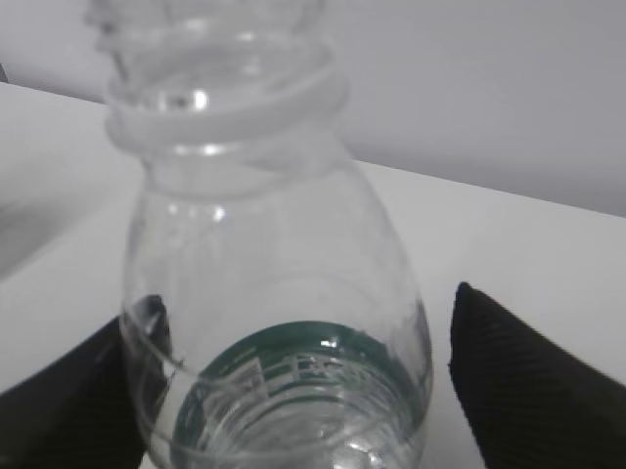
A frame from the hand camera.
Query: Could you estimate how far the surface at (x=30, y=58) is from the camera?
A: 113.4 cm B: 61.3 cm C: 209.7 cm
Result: B
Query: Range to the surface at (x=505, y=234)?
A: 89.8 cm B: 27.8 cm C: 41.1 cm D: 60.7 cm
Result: B
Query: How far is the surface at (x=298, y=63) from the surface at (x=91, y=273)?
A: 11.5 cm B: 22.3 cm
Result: B
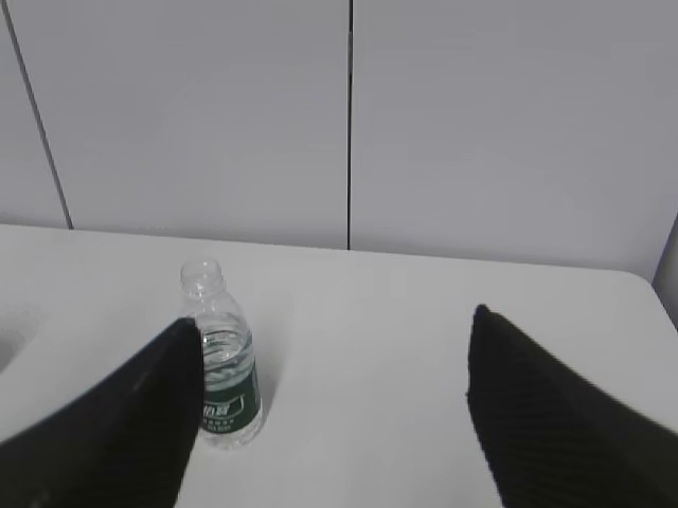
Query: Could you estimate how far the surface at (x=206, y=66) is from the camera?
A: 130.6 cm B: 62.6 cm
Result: B
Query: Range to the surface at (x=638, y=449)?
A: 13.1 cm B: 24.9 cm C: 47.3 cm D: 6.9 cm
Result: D
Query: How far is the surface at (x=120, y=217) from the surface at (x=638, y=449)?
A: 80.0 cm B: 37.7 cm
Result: A
